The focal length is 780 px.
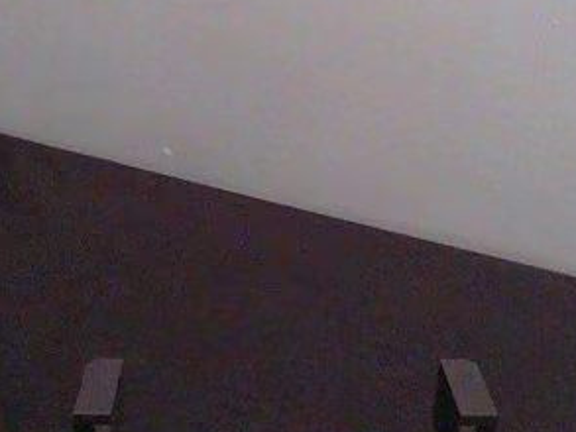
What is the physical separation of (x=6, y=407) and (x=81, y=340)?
42 mm

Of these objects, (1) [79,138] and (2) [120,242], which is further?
(1) [79,138]

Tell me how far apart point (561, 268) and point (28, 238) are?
266mm

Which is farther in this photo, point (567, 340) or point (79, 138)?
point (79, 138)

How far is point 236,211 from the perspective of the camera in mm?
409

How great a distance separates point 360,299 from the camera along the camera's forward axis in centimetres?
35.7

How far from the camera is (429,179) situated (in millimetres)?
398

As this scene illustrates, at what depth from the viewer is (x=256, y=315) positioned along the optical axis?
1.141 feet

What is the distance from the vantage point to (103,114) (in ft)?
1.487

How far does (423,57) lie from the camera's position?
1.200 ft

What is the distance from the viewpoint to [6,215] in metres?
0.398

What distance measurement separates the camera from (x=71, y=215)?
15.83 inches

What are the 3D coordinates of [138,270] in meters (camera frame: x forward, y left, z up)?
(0.368, 0.071, -0.025)

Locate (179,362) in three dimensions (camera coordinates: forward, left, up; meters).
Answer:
(0.323, 0.045, -0.060)

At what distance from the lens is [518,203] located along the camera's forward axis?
0.386 m

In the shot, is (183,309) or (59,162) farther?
(59,162)

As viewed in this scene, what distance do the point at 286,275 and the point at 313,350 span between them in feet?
0.159

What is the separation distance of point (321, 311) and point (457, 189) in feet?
0.327

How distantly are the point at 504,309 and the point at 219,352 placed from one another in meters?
0.129

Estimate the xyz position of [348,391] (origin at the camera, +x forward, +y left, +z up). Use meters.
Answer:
(0.315, -0.024, -0.069)

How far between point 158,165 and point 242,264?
11.2 centimetres
